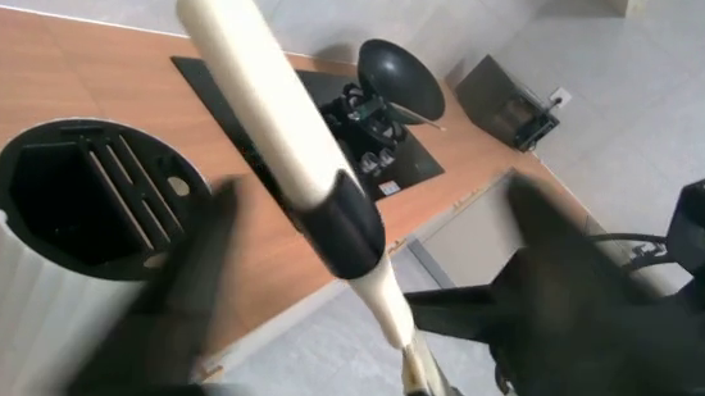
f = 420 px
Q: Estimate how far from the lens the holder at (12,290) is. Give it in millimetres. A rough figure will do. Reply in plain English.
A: The distance between the lens and the holder at (12,290) is 221 mm.
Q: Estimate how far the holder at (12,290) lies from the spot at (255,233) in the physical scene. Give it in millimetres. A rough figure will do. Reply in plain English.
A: The Euclidean distance from the spot at (255,233) to the holder at (12,290) measures 386 mm.
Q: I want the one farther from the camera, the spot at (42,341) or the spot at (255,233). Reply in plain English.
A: Between the spot at (42,341) and the spot at (255,233), the object deeper in the scene is the spot at (255,233).
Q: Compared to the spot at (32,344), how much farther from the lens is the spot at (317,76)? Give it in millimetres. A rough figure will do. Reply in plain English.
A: Measured from the camera, the spot at (317,76) sits behind the spot at (32,344) by 814 mm.
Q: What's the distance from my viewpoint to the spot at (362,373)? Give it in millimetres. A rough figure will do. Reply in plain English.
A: The spot at (362,373) lies at roughly 1688 mm from the camera.
